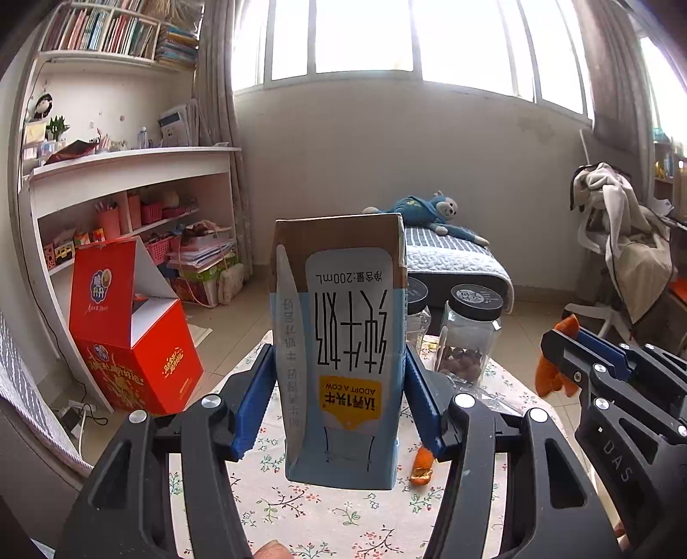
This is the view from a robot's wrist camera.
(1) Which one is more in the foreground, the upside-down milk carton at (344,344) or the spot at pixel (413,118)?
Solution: upside-down milk carton at (344,344)
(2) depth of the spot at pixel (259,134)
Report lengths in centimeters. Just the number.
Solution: 114.6
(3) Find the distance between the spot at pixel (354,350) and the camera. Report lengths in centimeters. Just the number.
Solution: 9.6
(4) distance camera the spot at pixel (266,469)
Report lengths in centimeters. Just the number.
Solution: 27.6
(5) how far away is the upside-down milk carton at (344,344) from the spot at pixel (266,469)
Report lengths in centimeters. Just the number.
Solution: 29.8
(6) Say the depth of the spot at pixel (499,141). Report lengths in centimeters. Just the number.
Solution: 93.0
